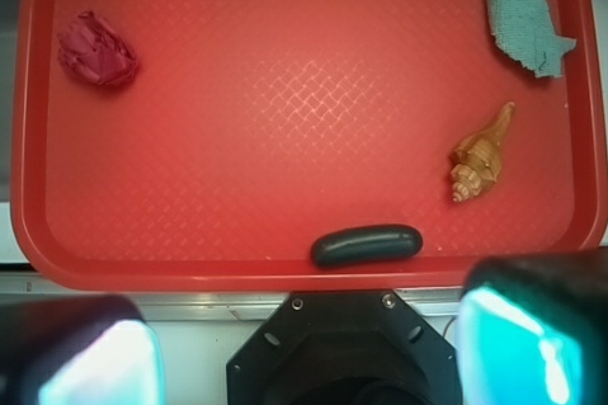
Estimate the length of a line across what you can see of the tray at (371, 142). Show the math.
Real size ≈ 39.9 cm
Edges: (17, 78), (598, 78)
Size in the image = 598 − 17 = 581 px
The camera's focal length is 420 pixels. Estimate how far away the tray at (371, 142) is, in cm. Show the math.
Distance from the camera = focal length × real size ÷ size in the image = 420 × 39.9 ÷ 581 = 28.8 cm
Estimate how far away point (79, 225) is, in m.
0.282
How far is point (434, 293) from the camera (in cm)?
28.0
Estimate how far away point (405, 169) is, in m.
0.286
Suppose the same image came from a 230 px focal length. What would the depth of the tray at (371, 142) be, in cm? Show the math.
Distance from the camera = focal length × real size ÷ size in the image = 230 × 39.9 ÷ 581 = 15.8 cm
